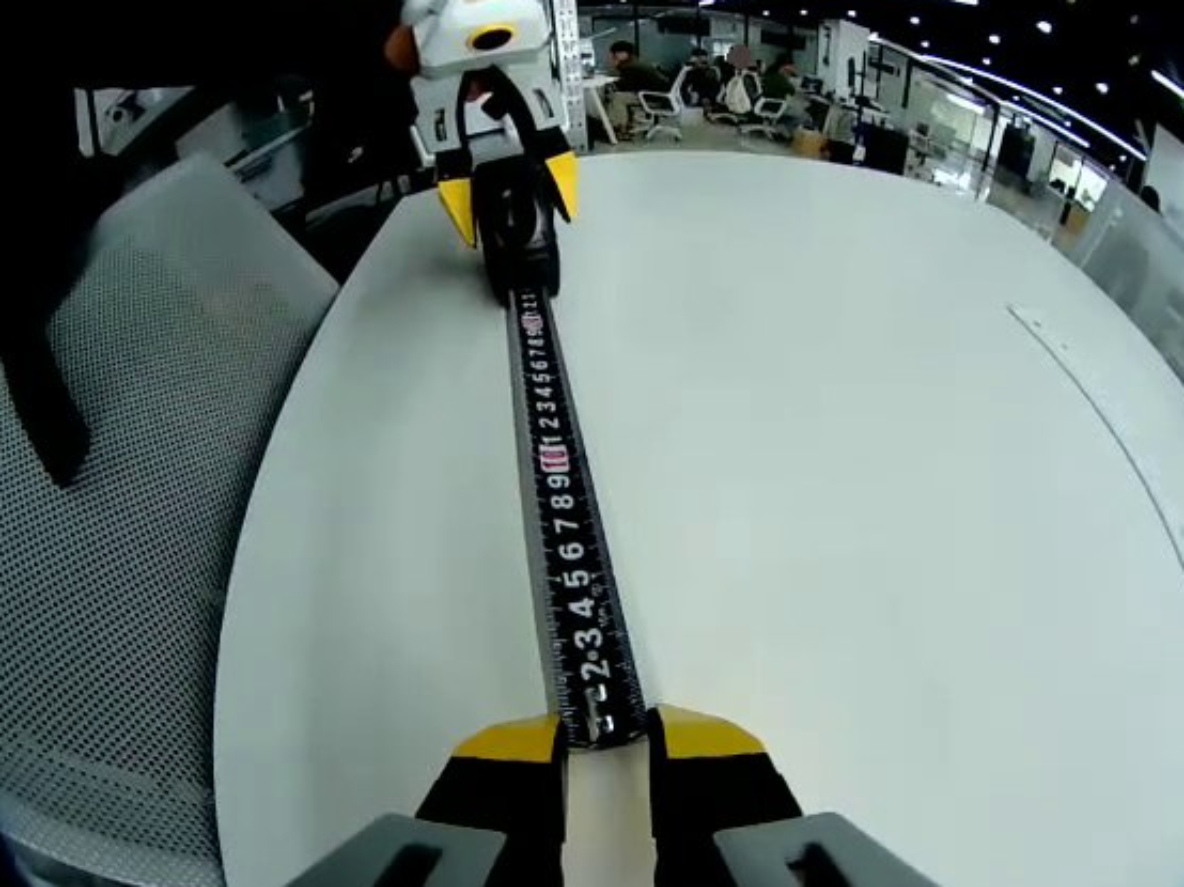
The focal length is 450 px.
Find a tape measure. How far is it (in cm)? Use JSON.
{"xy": [595, 682], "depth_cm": 11.8}
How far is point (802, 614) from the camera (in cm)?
13.9
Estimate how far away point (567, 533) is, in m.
0.150
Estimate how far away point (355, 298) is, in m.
0.300
